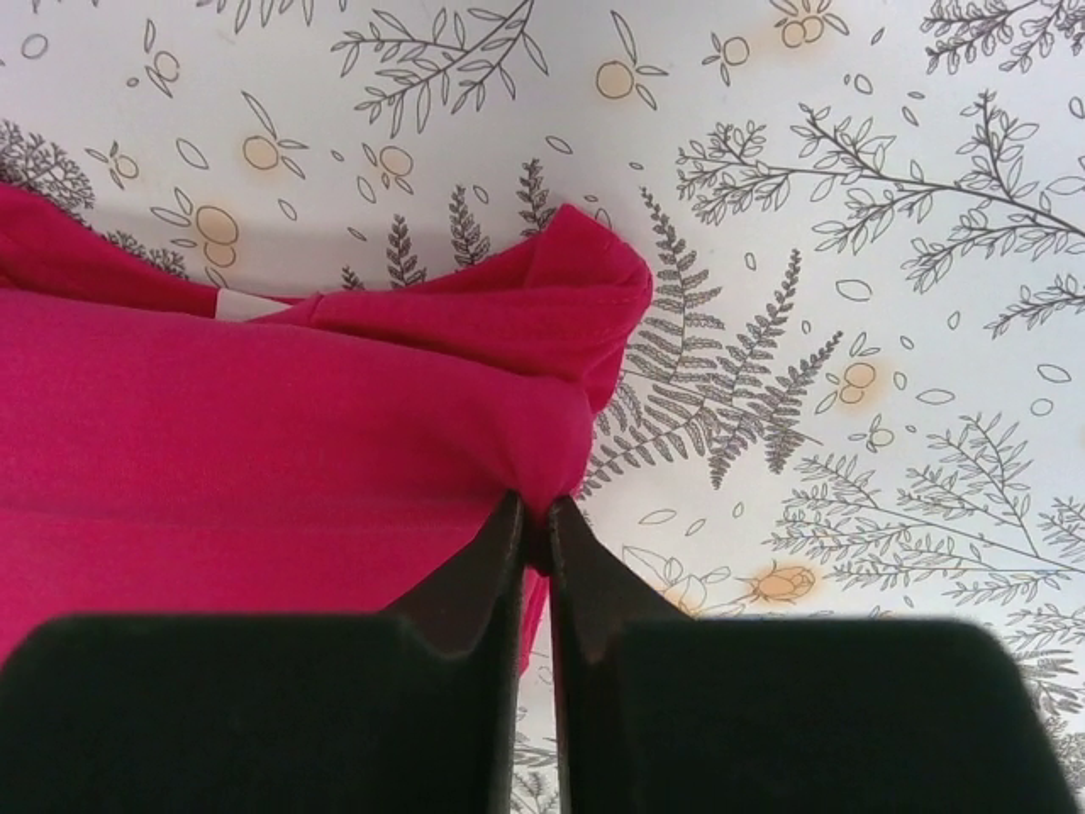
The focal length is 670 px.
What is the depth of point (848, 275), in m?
0.175
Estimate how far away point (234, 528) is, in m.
0.172
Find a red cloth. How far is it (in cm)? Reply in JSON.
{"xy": [299, 458], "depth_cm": 16.2}
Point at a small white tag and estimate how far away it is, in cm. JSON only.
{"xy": [234, 306], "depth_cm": 18.3}
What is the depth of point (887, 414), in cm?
19.7
